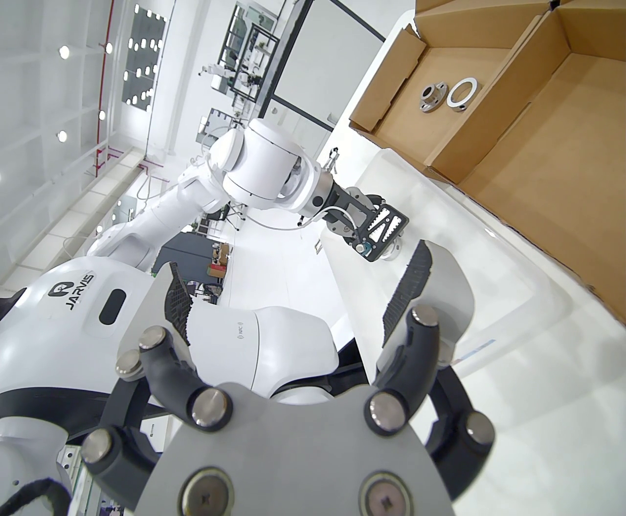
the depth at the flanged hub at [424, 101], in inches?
17.0 inches
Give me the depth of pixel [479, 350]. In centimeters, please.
25.9 centimeters
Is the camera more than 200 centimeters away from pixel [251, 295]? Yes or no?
Yes
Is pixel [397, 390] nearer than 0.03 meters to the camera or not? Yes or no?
No
